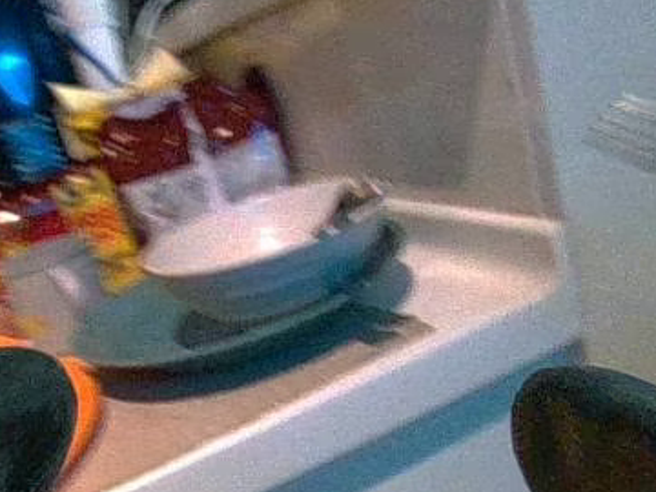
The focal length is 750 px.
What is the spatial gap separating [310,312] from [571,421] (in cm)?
30.8

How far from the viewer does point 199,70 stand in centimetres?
84.3

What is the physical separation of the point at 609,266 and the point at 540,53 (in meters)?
0.118

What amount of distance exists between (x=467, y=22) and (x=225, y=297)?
197 millimetres

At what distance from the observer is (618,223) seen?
408 mm

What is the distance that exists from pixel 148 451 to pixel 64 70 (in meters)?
0.582

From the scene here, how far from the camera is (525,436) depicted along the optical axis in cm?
10.4

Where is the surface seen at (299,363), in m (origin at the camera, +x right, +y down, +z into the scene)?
(-0.016, 0.065, 0.406)

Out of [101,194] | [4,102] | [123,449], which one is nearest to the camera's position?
[123,449]

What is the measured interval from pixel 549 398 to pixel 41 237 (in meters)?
0.595

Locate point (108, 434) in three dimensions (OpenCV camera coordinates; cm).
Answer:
(-11.8, 10.2, 38.3)

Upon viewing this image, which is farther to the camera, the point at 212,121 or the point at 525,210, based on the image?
the point at 212,121

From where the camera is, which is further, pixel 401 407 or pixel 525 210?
pixel 525 210

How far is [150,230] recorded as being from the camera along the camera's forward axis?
0.662m

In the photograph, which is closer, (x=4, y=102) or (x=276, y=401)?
(x=276, y=401)

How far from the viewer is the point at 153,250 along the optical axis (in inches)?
17.94

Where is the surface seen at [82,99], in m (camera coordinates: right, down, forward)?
(-0.254, -0.151, 0.760)

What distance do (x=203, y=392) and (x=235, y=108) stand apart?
0.332 m

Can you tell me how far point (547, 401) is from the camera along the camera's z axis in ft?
0.324

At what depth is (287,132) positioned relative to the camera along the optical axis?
0.697 metres

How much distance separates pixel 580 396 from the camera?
3.62 inches

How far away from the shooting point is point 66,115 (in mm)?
770

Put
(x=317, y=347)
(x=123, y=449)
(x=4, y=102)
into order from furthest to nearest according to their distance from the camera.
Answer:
(x=4, y=102) > (x=317, y=347) > (x=123, y=449)
